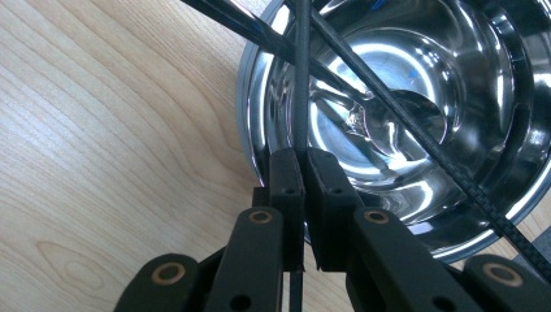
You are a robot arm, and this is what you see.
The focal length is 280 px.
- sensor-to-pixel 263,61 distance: 8 centimeters
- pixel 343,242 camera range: 8 centimeters
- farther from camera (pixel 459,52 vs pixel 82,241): Pixel 82,241
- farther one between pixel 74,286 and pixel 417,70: Pixel 74,286
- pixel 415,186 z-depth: 15 centimeters
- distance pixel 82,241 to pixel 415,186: 19 centimeters
